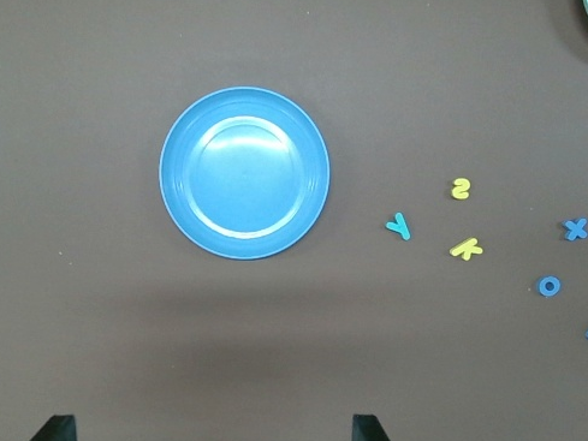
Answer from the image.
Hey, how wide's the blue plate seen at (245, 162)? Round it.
8 inches
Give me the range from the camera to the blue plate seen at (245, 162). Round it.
22 inches
